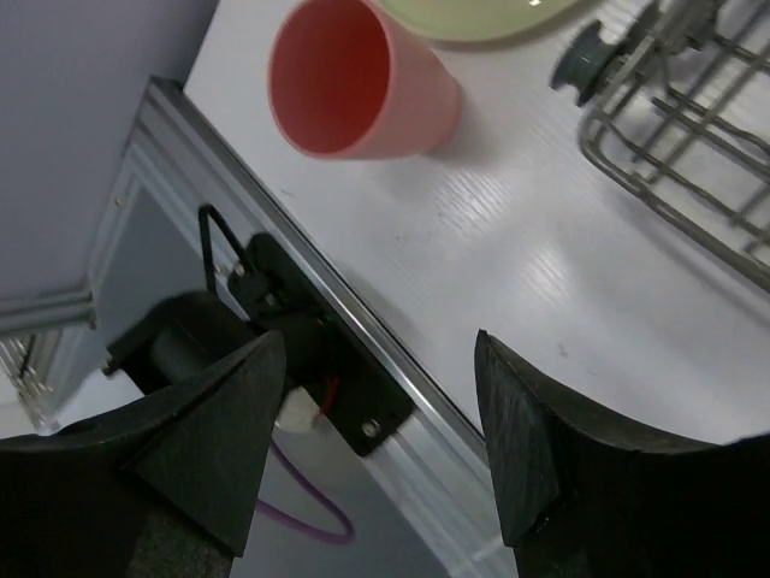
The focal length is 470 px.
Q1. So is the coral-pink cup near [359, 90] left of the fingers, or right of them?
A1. Left

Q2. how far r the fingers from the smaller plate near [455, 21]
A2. 23.0 cm

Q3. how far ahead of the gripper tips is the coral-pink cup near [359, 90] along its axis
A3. 18.5 cm

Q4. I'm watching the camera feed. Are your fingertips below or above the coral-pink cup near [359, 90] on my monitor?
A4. Below

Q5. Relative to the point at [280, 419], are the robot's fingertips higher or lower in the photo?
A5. Higher

